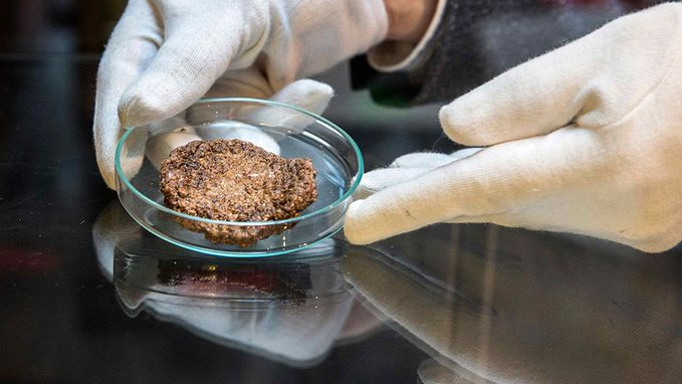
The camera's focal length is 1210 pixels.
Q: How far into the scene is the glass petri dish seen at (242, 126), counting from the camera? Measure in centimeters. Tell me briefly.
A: The range from the camera to the glass petri dish seen at (242, 126) is 54 cm.
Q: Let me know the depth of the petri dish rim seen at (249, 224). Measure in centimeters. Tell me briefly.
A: In camera coordinates, the petri dish rim seen at (249, 224) has a depth of 45 cm.
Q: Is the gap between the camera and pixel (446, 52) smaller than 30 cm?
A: No
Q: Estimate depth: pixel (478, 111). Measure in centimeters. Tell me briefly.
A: The distance between the lens and pixel (478, 111) is 46 cm.
